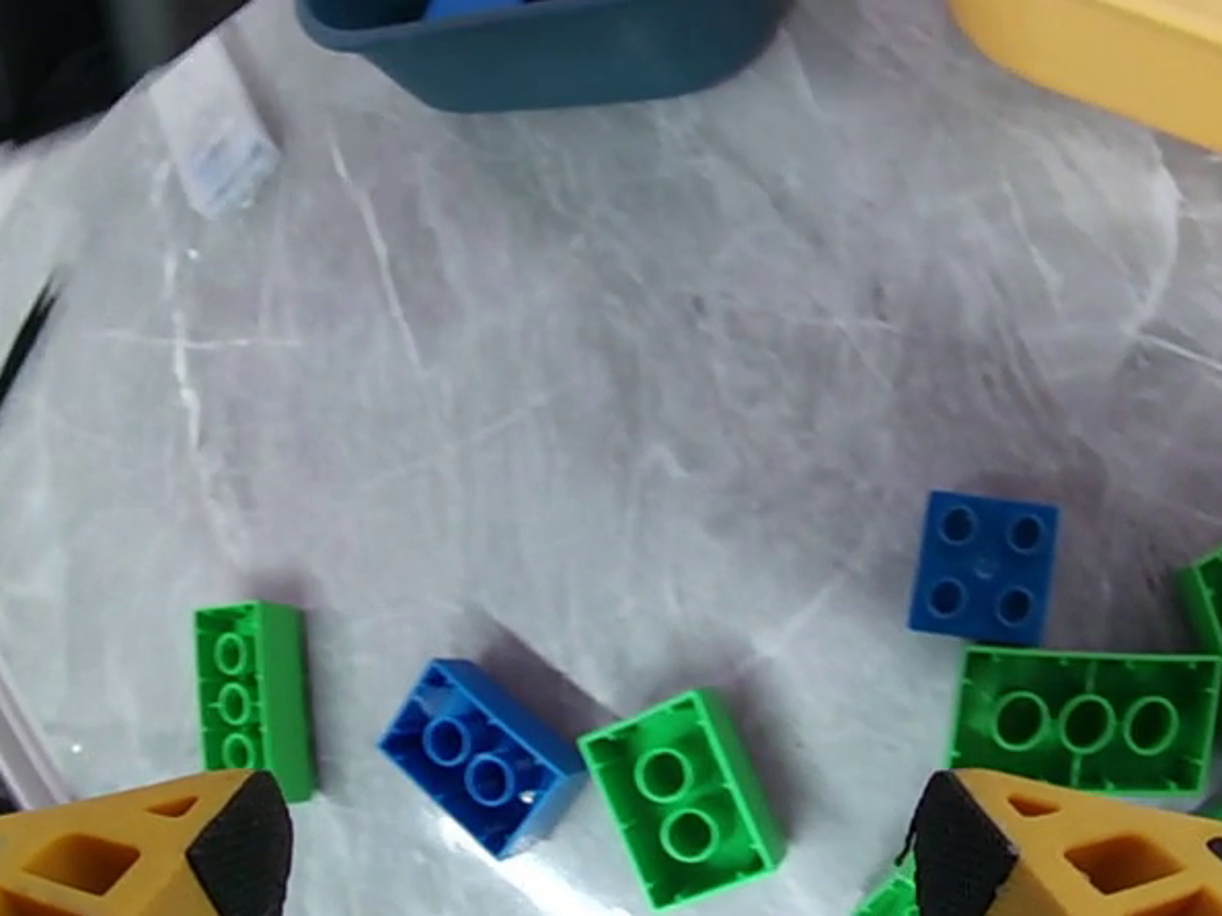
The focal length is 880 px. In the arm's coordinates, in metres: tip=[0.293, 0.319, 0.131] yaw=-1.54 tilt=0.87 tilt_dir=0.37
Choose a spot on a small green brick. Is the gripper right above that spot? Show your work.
Small green brick: pixel (670, 769)
Where the gripper would land: (790, 744)
Offset right in the picture ≈ -0.027 m
Offset up in the picture ≈ -0.004 m
Picture right, in the arm's axes = (cos(yaw), sin(yaw)) = (cos(-1.54), sin(-1.54)) = (0.031, -1.000)
Picture up, in the arm's axes = (-sin(yaw), cos(yaw)) = (1.000, 0.031)
Move = offset right × picture right + offset up × picture up = -0.027 × (0.031, -1.000) + (-0.004) × (1.000, 0.031) = (-0.005, 0.027) m
New position = tip + move = (0.293, 0.319) + (-0.005, 0.027) = (0.288, 0.346) m
Distance to move = √((-0.005)² + 0.027²) = 0.027 m
Lined up (within 0.02 m)? 0.027 ≥ 0.02, so no
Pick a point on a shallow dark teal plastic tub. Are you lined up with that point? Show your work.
Shallow dark teal plastic tub: pixel (686, 3)
Where the gripper would land: (790, 744)
Offset right in the picture ≈ -0.001 m
Offset up in the picture ≈ 0.180 m
Picture right, in the arm's axes = (cos(yaw), sin(yaw)) = (cos(-1.54), sin(-1.54)) = (0.031, -1.000)
Picture up, in the arm's axes = (-sin(yaw), cos(yaw)) = (1.000, 0.031)
Move = offset right × picture right + offset up × picture up = -0.001 × (0.031, -1.000) + 0.180 × (1.000, 0.031) = (0.180, 0.007) m
New position = tip + move = (0.293, 0.319) + (0.180, 0.007) = (0.473, 0.326) m
Distance to move = √(0.180² + 0.007²) = 0.180 m
Lined up (within 0.02 m)? 0.180 ≥ 0.02, so no
